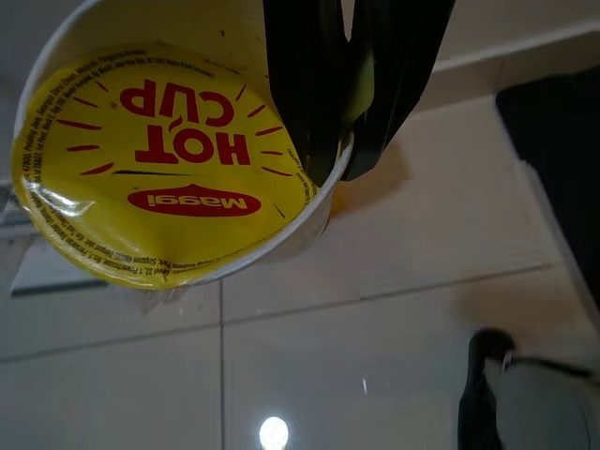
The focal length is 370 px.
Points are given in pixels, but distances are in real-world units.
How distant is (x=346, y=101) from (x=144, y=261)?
0.064 m

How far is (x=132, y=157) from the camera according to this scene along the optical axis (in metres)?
0.113

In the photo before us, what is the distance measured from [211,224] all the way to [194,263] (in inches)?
0.65

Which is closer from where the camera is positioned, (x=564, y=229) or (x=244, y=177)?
(x=244, y=177)

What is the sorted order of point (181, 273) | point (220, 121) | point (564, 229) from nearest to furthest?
point (181, 273)
point (220, 121)
point (564, 229)

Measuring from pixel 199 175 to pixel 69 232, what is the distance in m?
0.041

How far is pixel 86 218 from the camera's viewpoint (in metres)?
0.099

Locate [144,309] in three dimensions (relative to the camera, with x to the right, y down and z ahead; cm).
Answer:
(-26.1, 13.2, 62.2)

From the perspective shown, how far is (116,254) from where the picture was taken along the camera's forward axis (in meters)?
0.096

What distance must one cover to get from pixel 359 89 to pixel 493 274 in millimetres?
550

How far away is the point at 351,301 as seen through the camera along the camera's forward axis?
0.567 m

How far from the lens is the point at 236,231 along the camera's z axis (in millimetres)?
113

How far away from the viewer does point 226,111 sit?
13.3 centimetres

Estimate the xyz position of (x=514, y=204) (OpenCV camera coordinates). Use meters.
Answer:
(0.329, -0.040, 0.573)

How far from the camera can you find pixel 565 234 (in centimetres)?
54.3

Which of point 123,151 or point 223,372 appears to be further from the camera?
point 223,372

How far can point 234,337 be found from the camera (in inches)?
22.72

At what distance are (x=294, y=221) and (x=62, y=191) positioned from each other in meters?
0.067

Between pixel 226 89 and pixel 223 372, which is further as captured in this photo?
pixel 223 372

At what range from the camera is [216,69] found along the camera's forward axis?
0.133 metres

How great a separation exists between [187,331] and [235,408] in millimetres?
141

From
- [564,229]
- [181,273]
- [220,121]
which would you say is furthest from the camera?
[564,229]

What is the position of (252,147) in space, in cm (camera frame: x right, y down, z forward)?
(-1.7, -3.0, 13.2)
